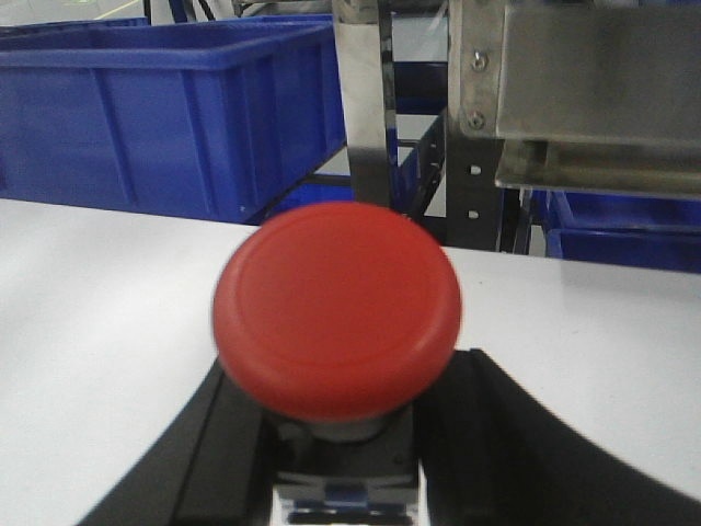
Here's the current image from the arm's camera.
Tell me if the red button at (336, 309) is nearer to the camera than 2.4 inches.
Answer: No.
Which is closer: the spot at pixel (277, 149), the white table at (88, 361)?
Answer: It's the white table at (88, 361).
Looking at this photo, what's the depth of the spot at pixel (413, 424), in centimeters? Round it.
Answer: 9 centimeters from the camera.
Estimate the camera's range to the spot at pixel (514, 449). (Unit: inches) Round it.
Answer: 3 inches or so.
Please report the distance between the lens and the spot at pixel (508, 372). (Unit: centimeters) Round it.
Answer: Approximately 32 centimeters.
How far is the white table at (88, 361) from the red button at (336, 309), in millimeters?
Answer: My estimate is 334 millimeters.
